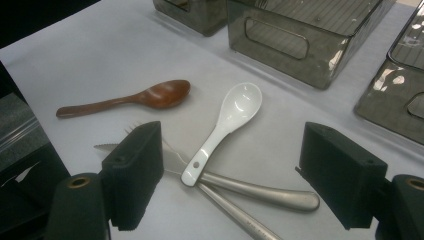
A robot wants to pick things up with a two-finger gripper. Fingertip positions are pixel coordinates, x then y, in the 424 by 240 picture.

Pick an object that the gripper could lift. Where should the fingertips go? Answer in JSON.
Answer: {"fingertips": [[121, 112], [124, 94]]}

